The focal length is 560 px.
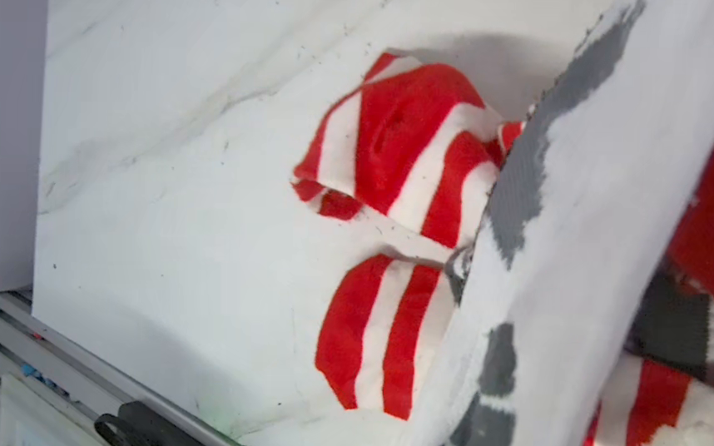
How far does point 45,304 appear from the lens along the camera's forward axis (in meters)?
0.518

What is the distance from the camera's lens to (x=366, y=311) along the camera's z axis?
277 millimetres

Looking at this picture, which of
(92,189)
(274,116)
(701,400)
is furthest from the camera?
(92,189)

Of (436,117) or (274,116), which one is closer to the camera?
(436,117)

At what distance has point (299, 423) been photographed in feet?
1.080

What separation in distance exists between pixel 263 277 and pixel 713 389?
254 millimetres

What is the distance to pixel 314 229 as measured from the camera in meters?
0.324

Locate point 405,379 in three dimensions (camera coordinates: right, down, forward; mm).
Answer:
(24, 71, 266)

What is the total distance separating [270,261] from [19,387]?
1.087 feet

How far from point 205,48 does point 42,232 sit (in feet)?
0.769

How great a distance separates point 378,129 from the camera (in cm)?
22.7

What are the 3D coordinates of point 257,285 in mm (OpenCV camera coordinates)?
(-56, 37, 354)

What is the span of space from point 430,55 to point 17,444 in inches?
19.60

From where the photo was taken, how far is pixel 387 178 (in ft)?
0.737

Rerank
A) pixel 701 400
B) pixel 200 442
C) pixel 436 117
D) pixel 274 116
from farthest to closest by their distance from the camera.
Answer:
pixel 200 442 → pixel 274 116 → pixel 436 117 → pixel 701 400

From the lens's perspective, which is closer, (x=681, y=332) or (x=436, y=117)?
(x=681, y=332)

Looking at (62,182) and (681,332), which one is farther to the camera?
(62,182)

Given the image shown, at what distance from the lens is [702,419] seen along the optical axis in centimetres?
16.3

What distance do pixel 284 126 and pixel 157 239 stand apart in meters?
0.135

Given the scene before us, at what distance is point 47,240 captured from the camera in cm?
51.4

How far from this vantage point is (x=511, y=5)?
0.819 feet

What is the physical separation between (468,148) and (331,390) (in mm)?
167

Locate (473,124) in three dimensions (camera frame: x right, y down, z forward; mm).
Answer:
(44, -33, 206)
